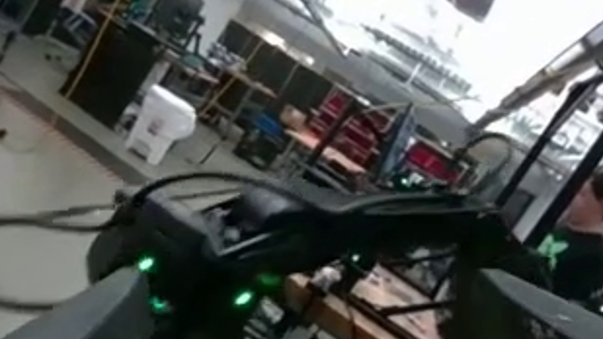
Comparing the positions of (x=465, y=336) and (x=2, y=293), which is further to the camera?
(x=2, y=293)

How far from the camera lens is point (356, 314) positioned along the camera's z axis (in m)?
1.735

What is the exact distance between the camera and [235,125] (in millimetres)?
5637

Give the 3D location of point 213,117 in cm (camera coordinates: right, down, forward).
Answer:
(-80.1, -46.4, 570.0)

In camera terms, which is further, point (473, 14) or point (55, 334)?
point (473, 14)

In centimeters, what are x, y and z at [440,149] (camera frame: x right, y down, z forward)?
(112.0, -16.3, 526.0)

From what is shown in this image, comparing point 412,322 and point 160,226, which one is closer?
point 160,226

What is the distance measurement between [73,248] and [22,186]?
619mm

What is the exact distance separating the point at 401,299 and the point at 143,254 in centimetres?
165.8

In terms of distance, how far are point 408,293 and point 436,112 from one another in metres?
3.487

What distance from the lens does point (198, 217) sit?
47.0 cm

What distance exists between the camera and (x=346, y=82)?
5.521 m

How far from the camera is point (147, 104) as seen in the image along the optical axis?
551.6 centimetres

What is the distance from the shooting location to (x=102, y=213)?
3.883 meters

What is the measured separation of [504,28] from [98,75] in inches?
136.12

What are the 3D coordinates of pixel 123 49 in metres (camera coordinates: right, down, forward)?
(-1.584, -1.065, 5.564)

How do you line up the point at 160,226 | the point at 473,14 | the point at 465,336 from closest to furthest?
the point at 160,226 → the point at 465,336 → the point at 473,14

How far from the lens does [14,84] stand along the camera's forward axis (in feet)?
17.344

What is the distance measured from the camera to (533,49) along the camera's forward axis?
509.1 cm

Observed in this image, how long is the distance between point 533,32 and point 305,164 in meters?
2.770

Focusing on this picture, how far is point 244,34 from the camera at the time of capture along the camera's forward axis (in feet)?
18.297

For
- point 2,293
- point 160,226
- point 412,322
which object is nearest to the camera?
point 160,226

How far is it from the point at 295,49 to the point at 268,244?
17.209 feet
